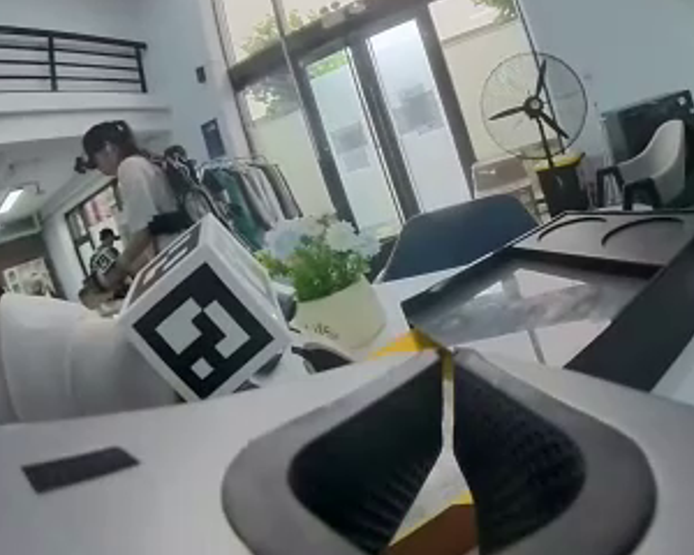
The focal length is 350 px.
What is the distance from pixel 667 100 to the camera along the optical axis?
1460 mm

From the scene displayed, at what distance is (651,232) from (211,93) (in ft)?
15.319

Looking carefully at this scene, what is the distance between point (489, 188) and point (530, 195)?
0.399 meters

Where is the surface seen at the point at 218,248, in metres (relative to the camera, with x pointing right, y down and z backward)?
(-0.066, -0.013, -0.185)

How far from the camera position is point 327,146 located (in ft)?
12.358

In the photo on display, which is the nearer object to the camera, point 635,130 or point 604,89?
point 635,130

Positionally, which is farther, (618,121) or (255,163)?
(255,163)

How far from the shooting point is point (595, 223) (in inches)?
12.24

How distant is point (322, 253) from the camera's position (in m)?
0.450

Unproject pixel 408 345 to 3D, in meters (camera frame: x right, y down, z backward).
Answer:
(0.058, 0.068, -0.349)

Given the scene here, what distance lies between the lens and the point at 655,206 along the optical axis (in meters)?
0.876

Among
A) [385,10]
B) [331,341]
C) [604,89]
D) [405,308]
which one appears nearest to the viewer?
[405,308]

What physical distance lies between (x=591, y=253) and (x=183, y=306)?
299 mm

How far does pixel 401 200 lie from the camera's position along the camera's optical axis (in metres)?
3.613

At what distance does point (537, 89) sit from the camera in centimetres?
183.0

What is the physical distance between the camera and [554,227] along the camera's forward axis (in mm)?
352

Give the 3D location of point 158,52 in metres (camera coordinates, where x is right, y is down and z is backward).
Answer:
(-2.759, -2.803, -4.085)

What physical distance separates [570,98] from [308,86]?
9.181 feet

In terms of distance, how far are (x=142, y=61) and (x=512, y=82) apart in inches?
192.34

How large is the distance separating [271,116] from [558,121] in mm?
3210

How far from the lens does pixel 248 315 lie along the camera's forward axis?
0.184 metres

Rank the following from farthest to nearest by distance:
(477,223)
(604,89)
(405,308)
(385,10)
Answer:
(385,10) > (604,89) > (477,223) > (405,308)

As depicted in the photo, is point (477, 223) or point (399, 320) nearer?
point (399, 320)
